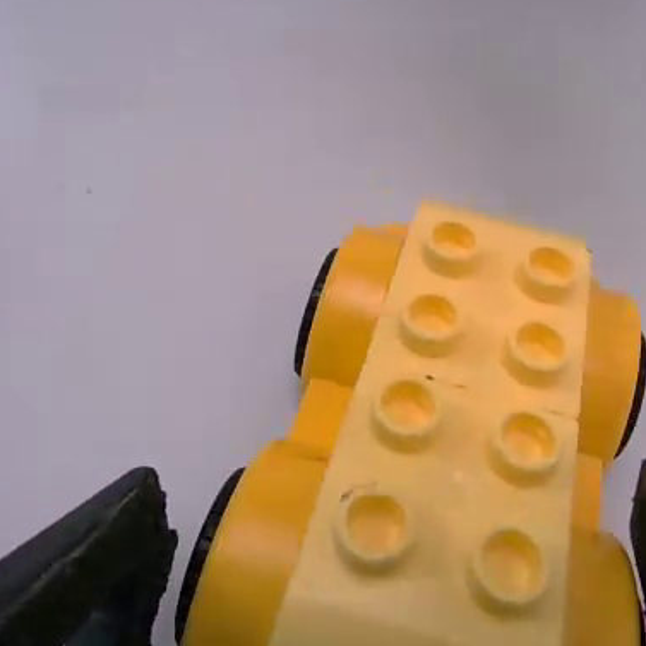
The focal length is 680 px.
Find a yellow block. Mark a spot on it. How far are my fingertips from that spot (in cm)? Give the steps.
Where the fingertips would meet: pixel (401, 502), depth ≈ 9.5 cm
Yellow block: pixel (434, 557), depth ≈ 7.9 cm
Forward = object depth - fingertip depth = 7.9 - 9.5 = -1.6 cm
Right of the fingertips ≈ 0.4 cm
Down from the fingertips ≈ 0.1 cm
Straight-line distance = √(forward² + right² + down²) = √((-1.6)² + 0.4² + 0.1²) = 1.7 cm
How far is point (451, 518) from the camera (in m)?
0.083
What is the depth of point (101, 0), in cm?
22.9
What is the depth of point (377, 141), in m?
0.194
